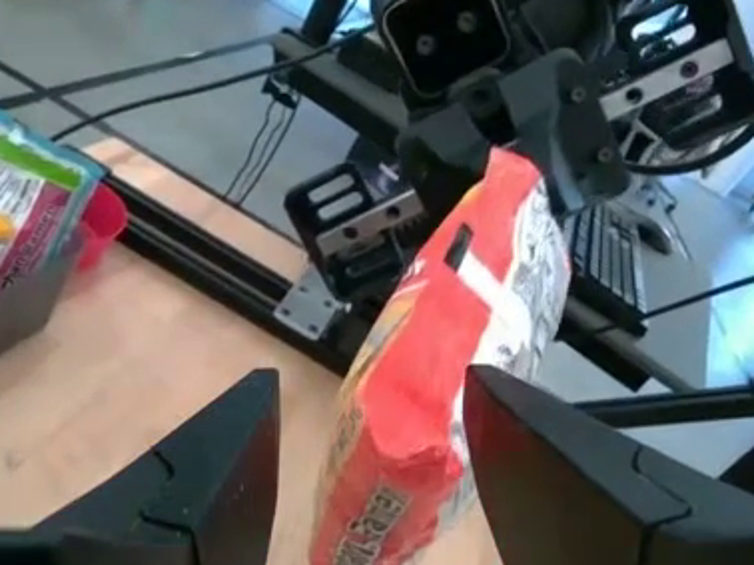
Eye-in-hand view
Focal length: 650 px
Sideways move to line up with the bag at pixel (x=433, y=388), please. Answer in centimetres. 1.2 centimetres to the right
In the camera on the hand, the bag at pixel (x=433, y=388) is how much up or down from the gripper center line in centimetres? 0.3 centimetres down
